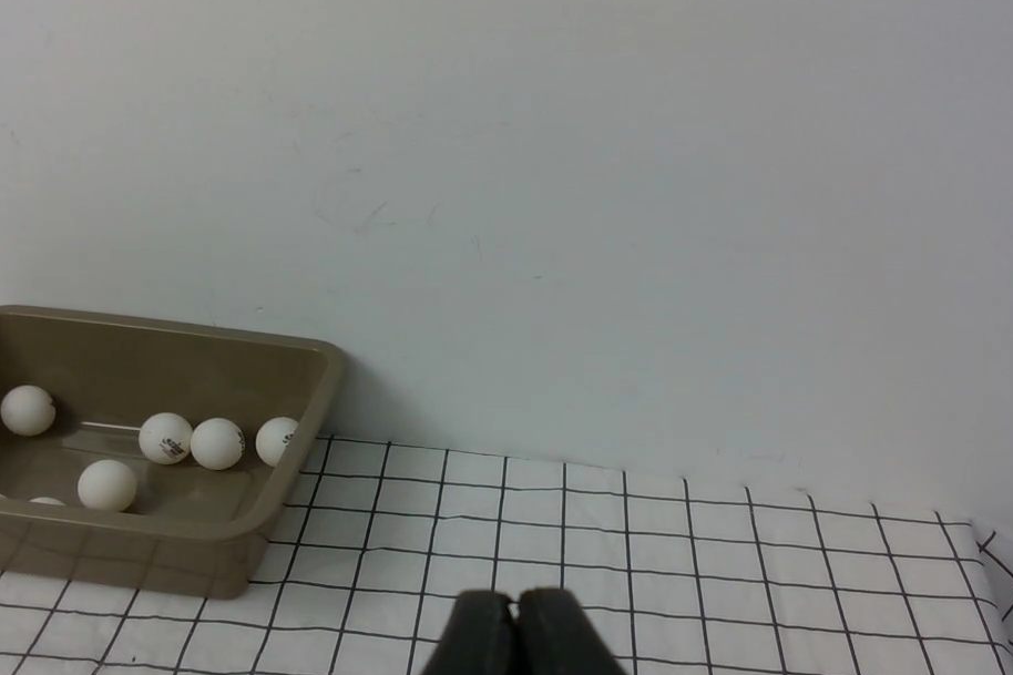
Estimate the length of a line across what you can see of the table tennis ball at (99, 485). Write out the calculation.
Physical size ≈ 3.9 cm
Edge pixels: (78, 485), (135, 485)
Size in the image = 135 - 78 = 57 px
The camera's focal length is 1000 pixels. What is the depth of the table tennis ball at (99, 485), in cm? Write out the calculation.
Depth = focal length × physical size / size in the image = 1000 × 3.9 / 57 = 68.4 cm
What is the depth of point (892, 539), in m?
0.75
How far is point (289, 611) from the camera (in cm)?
67.1
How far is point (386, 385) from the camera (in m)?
0.79
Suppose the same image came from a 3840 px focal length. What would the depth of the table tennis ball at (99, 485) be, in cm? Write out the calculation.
Depth = focal length × physical size / size in the image = 3840 × 3.9 / 57 = 262.7 cm
